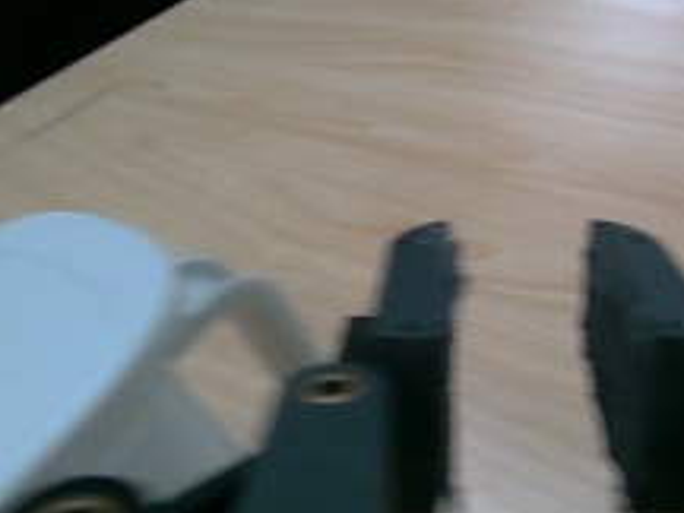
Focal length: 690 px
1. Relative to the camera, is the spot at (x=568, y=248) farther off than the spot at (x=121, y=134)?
no
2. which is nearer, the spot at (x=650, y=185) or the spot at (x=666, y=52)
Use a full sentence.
Between the spot at (x=650, y=185) and the spot at (x=666, y=52), the lens is nearest to the spot at (x=650, y=185).
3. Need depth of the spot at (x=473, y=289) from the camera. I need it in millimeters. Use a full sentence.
From the lens, the spot at (x=473, y=289) is about 266 mm away.
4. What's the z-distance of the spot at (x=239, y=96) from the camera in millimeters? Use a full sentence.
The camera's distance to the spot at (x=239, y=96) comes out to 450 mm.
